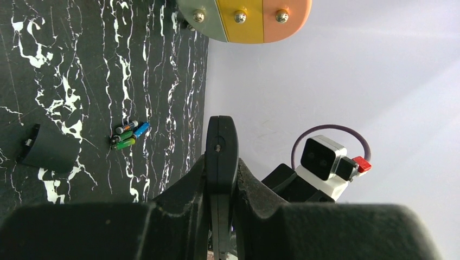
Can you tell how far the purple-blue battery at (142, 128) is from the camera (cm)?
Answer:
Approximately 39.2 centimeters.
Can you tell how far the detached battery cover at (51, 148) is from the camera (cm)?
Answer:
Approximately 23.5 centimeters.
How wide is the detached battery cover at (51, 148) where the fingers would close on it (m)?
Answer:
Approximately 0.038 meters.
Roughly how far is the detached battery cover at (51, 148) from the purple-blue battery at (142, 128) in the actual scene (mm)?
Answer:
Approximately 163 millimeters.
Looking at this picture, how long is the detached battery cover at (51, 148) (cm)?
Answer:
Approximately 5.6 centimeters.
